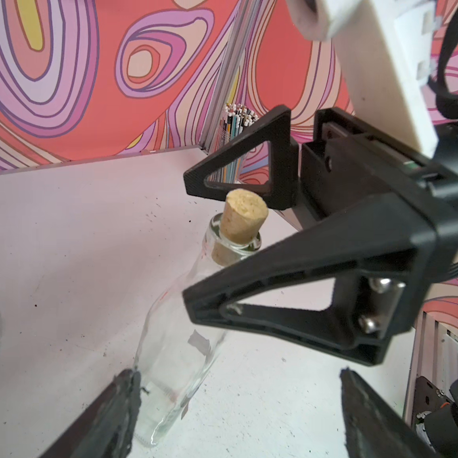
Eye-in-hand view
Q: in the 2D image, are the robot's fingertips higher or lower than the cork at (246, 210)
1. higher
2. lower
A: 2. lower
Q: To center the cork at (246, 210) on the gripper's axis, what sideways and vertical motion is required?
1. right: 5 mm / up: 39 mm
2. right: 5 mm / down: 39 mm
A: 1. right: 5 mm / up: 39 mm
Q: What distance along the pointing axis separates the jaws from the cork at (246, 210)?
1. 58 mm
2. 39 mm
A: 1. 58 mm
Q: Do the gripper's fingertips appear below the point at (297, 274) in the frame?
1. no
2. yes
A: 2. yes
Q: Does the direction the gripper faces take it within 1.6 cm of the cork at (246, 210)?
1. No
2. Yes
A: 1. No
